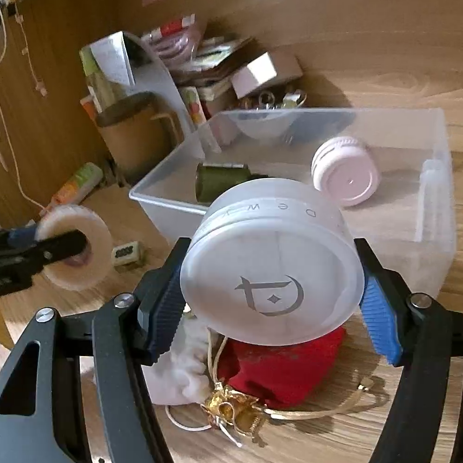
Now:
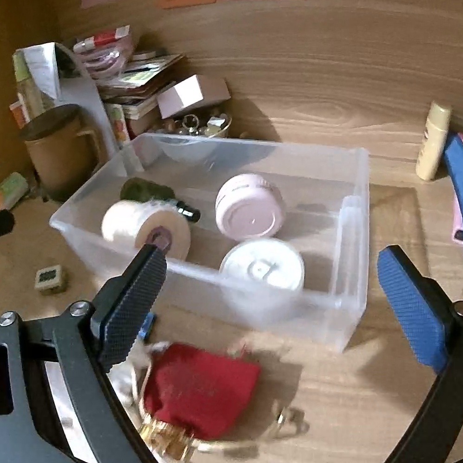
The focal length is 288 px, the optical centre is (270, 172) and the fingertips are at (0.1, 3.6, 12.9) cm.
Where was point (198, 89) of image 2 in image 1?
[271, 67]
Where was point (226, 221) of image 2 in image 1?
[324, 183]
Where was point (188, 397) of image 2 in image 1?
[266, 362]
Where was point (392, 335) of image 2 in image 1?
out of view
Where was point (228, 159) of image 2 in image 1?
[307, 132]
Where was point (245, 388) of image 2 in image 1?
[328, 353]
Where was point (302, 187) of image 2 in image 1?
[384, 155]
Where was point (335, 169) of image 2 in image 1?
[414, 134]
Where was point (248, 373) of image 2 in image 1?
[332, 336]
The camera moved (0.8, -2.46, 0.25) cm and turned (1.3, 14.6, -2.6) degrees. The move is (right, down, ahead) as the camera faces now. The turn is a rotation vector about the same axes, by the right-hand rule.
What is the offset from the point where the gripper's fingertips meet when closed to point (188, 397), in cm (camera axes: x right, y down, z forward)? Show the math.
In image 1: (266, 362)
Lens distortion: too large to triangulate
Estimated depth ≈ 12.9 cm
Right of the camera ≈ -4.9 cm
Down from the camera ≈ 13.5 cm
From the fingertips = (right, down, depth) - fingertips = (-4.9, 13.5, 12.9) - (0.1, 3.6, 12.9) = (-5.0, 9.9, 0.0) cm
Between the fingers? no
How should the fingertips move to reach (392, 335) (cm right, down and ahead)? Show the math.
In image 1: out of view, so can't triangulate
Estimated depth ≈ 18.3 cm
Right of the camera ≈ 9.5 cm
Down from the camera ≈ 12.6 cm
From the fingertips = (right, down, depth) - fingertips = (9.5, 12.6, 18.3) - (0.1, 3.6, 12.9) = (9.4, 9.0, 5.4) cm
Between the fingers? no
